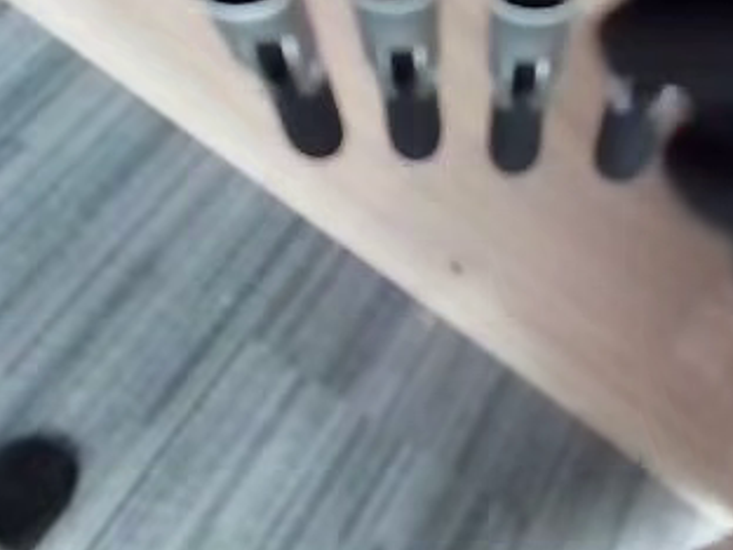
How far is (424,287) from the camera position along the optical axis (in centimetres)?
65.1

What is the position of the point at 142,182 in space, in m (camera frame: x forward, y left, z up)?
(0.621, 0.176, 0.075)

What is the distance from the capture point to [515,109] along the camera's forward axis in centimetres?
13.3

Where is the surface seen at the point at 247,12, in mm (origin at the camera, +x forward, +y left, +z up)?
(109, 16, 38)

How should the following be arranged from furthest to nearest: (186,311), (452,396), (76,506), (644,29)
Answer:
1. (452,396)
2. (186,311)
3. (76,506)
4. (644,29)

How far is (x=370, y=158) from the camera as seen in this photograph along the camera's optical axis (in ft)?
2.02

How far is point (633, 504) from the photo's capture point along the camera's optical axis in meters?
0.70

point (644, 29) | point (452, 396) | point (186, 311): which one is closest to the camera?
point (644, 29)

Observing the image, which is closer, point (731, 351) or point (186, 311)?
point (186, 311)

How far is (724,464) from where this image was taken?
672mm

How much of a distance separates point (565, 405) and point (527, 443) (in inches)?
2.31

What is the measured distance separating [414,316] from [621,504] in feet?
0.97

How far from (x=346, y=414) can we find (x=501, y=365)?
16.3 cm

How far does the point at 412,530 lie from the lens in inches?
24.44

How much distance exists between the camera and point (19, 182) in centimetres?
59.4

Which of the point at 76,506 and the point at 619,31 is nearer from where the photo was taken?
the point at 619,31

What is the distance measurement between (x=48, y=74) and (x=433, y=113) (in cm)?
54.6

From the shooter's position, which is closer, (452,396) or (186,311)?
(186,311)

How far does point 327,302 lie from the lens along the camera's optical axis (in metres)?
0.65

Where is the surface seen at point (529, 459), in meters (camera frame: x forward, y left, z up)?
(0.672, -0.159, -0.180)

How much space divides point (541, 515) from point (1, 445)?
1.464 feet

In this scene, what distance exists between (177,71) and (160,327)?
7.86 inches

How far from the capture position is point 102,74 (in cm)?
63.1
